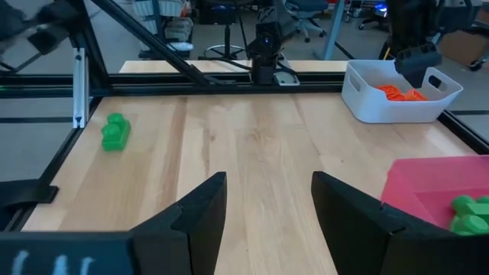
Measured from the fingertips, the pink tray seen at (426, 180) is 34.7 cm away.
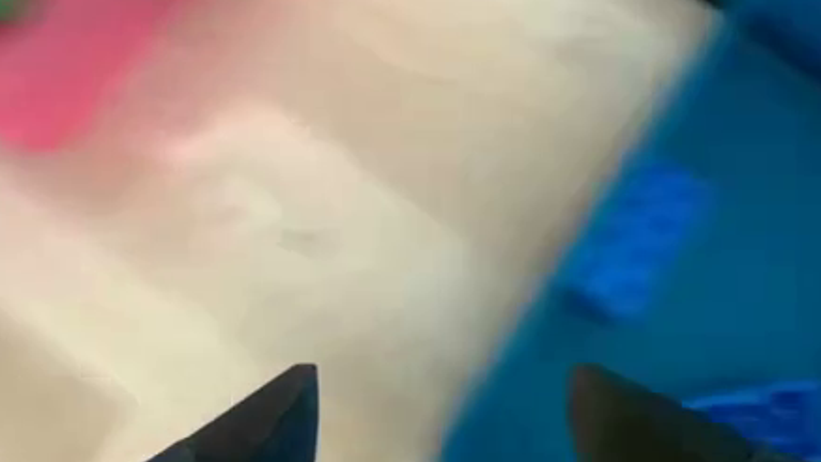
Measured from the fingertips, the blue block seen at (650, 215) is 15.8 cm away.
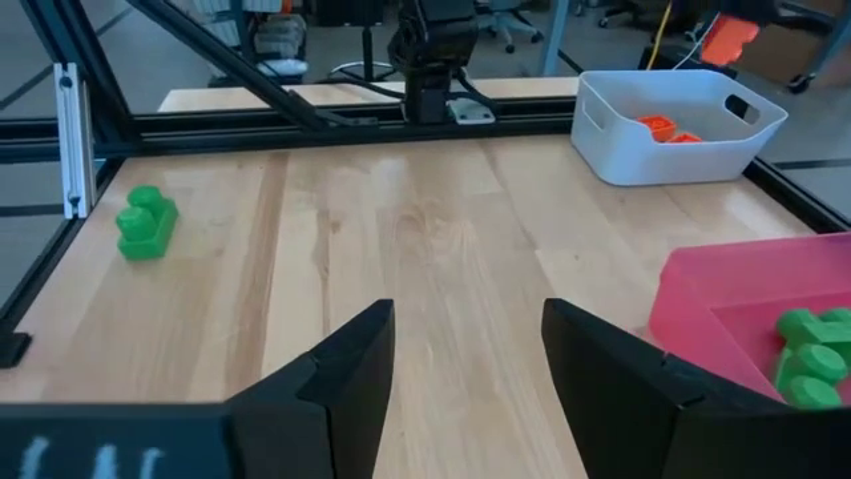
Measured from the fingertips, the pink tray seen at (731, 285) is 31.5 cm away.
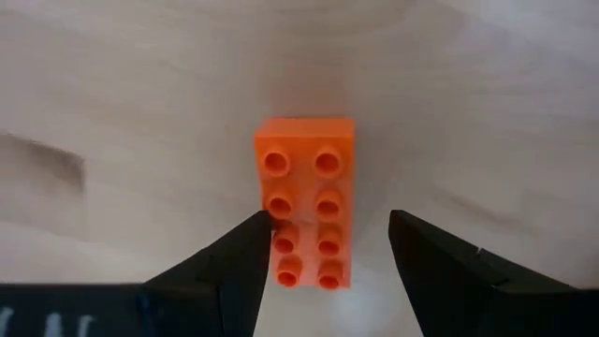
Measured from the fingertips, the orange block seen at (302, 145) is 3.4 cm away.
